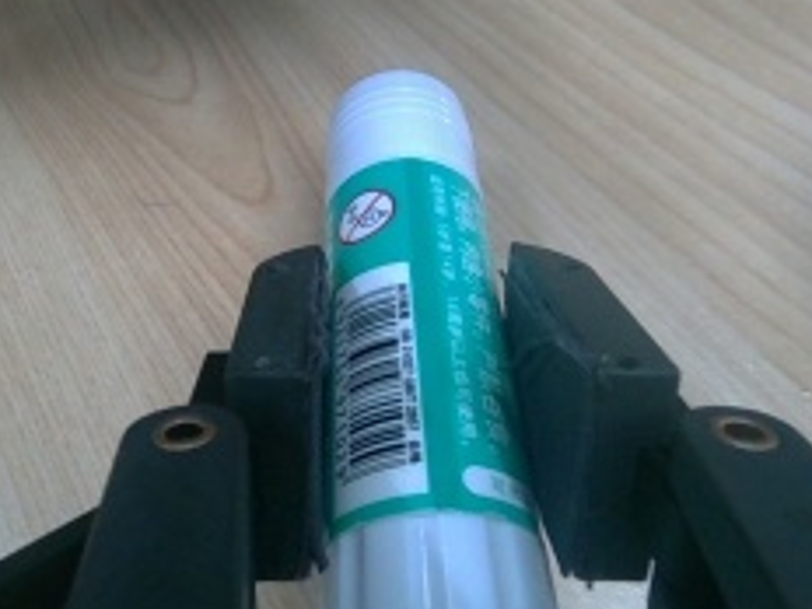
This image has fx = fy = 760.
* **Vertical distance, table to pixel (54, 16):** 0 centimeters
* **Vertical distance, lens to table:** 12 centimeters
